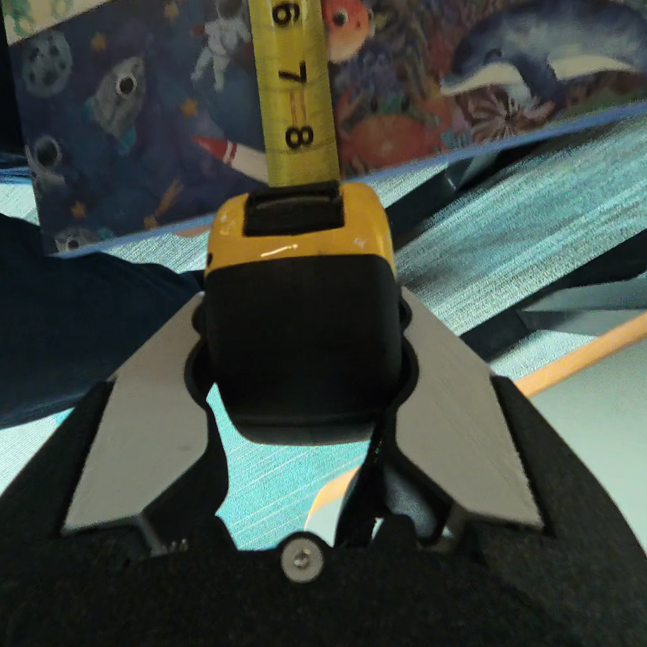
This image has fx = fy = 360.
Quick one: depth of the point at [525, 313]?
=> 772 millimetres
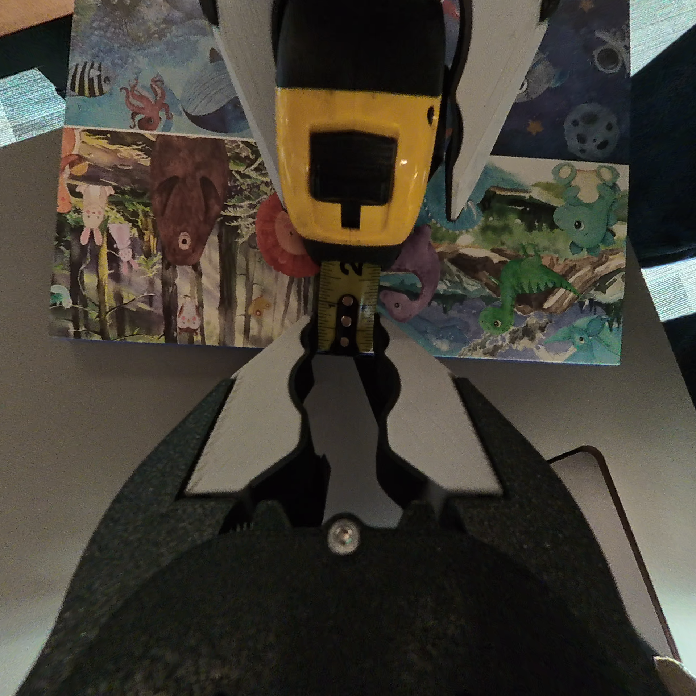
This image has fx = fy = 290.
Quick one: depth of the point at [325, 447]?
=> 164 millimetres
